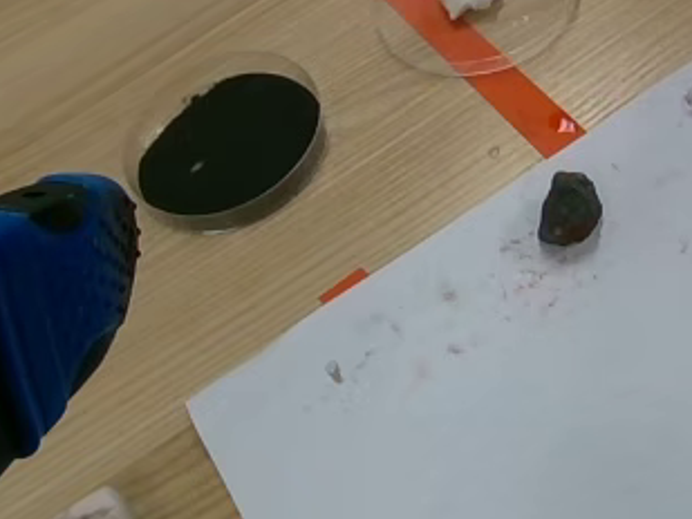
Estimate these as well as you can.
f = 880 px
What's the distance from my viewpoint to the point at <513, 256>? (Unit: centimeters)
I'd estimate 31.8 centimeters.
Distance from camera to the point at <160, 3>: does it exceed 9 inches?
Yes.
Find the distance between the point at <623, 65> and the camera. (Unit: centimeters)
I'd say 35.0 centimeters.
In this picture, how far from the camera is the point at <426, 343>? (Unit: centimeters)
31.0 centimeters or so.
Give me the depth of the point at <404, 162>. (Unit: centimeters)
Looks like 35.6 centimeters.
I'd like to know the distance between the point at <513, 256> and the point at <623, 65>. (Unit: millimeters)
About 99 millimeters.
